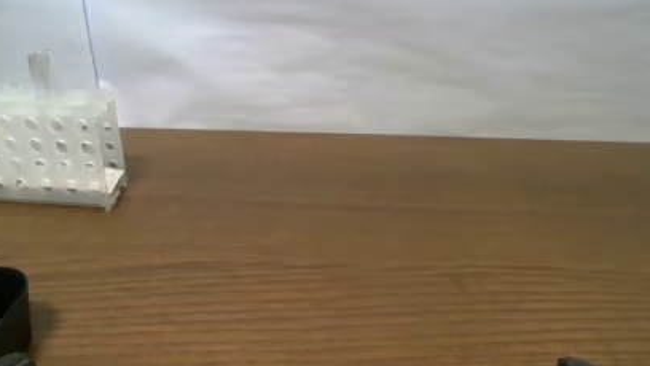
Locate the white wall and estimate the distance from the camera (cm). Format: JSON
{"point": [424, 32], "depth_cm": 59.0}

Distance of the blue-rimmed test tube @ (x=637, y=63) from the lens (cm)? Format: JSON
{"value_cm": null}

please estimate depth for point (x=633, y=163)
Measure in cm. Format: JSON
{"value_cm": 61.5}

